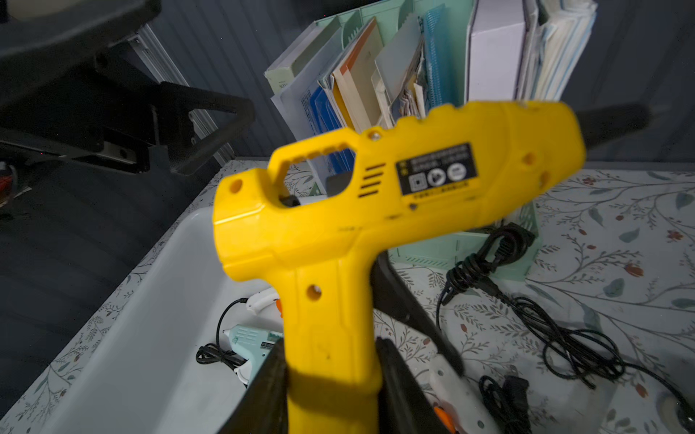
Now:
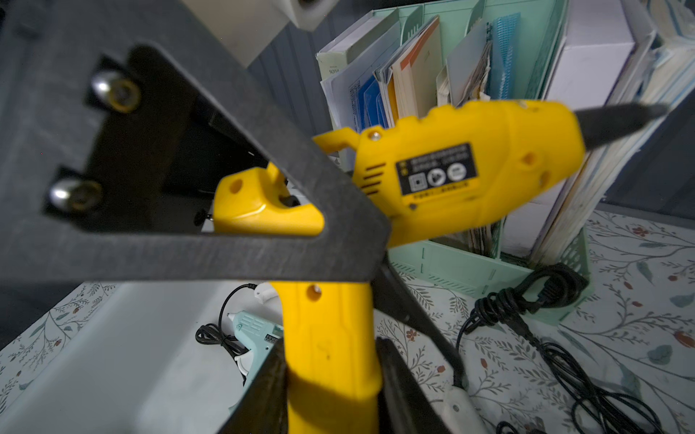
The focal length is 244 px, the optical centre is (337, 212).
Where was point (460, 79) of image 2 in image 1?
[397, 73]
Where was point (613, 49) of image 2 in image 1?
[510, 29]
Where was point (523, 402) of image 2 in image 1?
[501, 355]
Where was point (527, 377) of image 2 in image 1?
[503, 332]
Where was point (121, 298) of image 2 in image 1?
[116, 335]
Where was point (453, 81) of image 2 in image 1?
[386, 77]
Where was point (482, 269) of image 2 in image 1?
[448, 242]
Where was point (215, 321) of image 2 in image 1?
[213, 340]
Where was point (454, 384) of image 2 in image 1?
[438, 352]
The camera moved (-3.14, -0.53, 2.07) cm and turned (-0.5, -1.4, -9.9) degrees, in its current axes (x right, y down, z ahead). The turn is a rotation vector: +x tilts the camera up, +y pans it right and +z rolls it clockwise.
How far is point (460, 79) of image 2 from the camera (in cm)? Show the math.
Match in image 1: (397, 73)
Lens distortion: small, but non-square pixels can throw off triangulation
Depth ≈ 25.2 cm
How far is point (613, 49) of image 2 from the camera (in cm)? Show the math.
Match in image 1: (510, 29)
Lens distortion: small, but non-square pixels can throw off triangulation
Depth ≈ 18.3 cm
